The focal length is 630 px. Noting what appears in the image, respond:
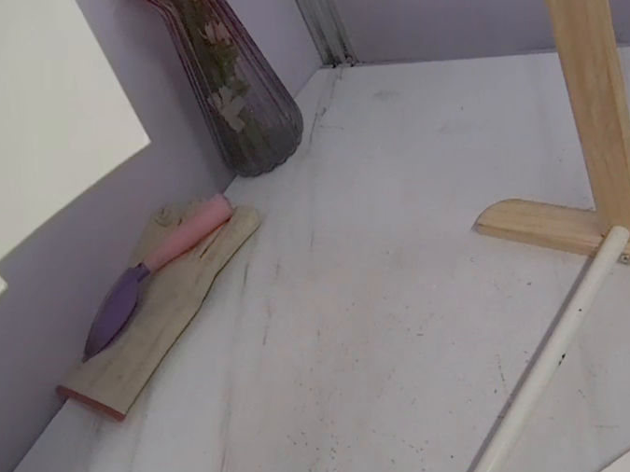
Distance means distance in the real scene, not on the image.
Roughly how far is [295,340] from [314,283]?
2.37 inches

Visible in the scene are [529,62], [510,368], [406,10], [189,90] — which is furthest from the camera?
[406,10]

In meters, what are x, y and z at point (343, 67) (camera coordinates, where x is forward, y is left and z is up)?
(0.815, -0.036, 0.188)

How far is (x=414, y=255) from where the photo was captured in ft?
1.746

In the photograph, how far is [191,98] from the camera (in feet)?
2.412

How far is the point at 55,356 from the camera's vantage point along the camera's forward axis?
0.628 meters

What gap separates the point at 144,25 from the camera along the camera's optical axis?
26.84 inches

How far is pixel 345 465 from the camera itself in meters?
0.418

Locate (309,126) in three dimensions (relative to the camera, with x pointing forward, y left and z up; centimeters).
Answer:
(75.6, 0.6, 11.3)

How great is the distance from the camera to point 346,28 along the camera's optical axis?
0.858 metres

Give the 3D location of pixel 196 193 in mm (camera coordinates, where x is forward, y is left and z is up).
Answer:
(747, 137, 41)

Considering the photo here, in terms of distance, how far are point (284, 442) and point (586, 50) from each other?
306 mm

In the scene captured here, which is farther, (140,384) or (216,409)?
(140,384)

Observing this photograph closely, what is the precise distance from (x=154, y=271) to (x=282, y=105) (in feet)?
0.719

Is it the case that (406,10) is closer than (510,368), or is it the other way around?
(510,368)

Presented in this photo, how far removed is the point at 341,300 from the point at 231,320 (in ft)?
0.366

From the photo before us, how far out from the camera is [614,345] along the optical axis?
395 mm

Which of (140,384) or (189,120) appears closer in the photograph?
(140,384)

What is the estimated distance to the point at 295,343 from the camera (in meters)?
0.522

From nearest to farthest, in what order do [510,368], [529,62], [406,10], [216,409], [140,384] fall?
1. [510,368]
2. [216,409]
3. [140,384]
4. [529,62]
5. [406,10]

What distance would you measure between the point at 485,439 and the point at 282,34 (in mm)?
575

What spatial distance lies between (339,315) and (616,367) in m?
0.218

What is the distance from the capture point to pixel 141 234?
0.695 meters
